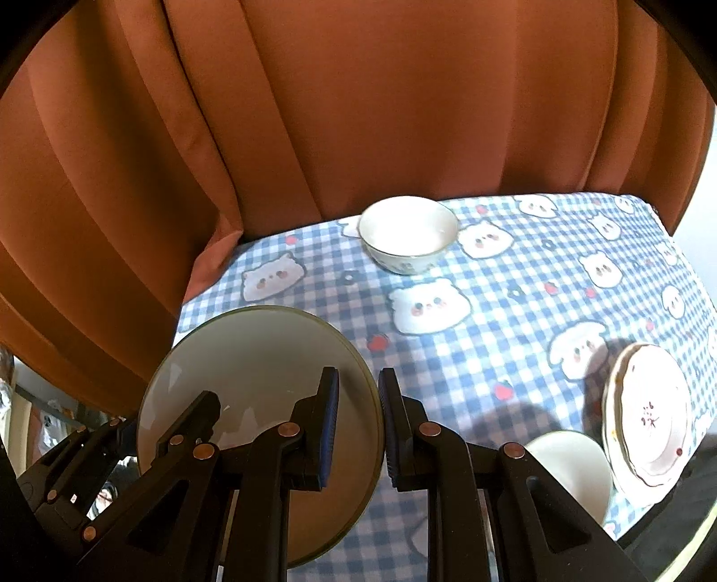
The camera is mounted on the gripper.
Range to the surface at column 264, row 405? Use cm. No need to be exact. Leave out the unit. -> 15
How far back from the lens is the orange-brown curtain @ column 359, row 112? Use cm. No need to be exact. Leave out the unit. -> 30
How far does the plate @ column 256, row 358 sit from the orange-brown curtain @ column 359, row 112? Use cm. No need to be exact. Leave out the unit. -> 34
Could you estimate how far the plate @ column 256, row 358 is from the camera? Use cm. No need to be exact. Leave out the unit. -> 14
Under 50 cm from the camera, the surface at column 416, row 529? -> yes
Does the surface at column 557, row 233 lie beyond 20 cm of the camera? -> yes
